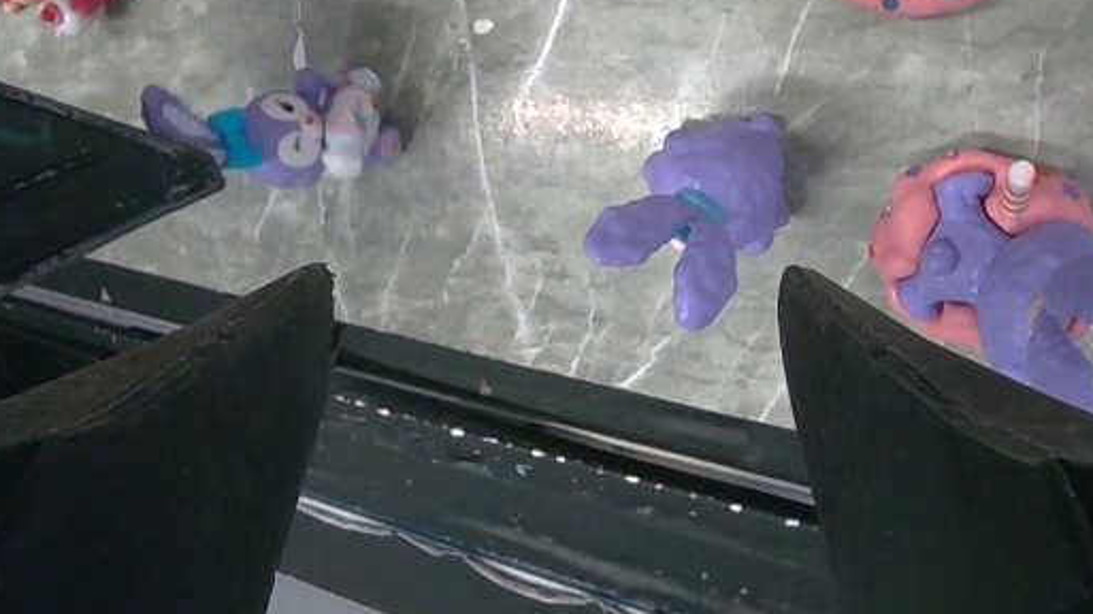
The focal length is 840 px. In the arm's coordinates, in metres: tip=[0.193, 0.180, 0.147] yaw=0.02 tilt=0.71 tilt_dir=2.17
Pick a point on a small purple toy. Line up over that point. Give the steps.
Small purple toy: at (719, 173)
Going straight down, the gripper lands at: (709, 166)
Gap right in the picture: about 0.003 m
Gap up in the picture: about -0.001 m
Picture right, in the arm's axes = (cos(yaw), sin(yaw)) = (cos(0.02), sin(0.02)) = (1.000, 0.020)
Picture up, in the arm's axes = (-sin(yaw), cos(yaw)) = (-0.020, 1.000)
Move = gap right * picture right + gap up * picture up = 0.003 * (1.000, 0.020) + (-0.001) * (-0.020, 1.000) = (0.003, -0.001) m
Target = tip + move = (0.193, 0.180) + (0.003, -0.001) = (0.196, 0.179) m
Distance to move = sqrt(0.003^2 + (-0.001)^2) = 0.003 m
Lined up before the move (within 0.02 m)? 0.003 < 0.02, so yes
